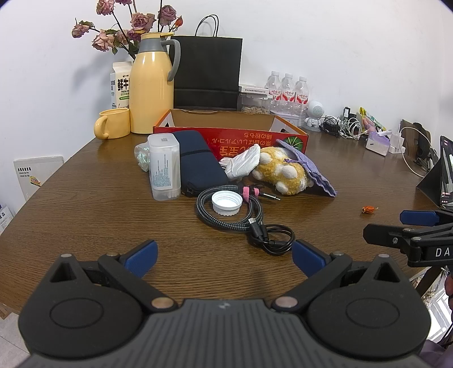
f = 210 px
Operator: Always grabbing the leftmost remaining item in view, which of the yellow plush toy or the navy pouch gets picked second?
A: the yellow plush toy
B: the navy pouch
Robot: A
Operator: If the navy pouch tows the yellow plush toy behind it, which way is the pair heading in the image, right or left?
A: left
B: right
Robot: A
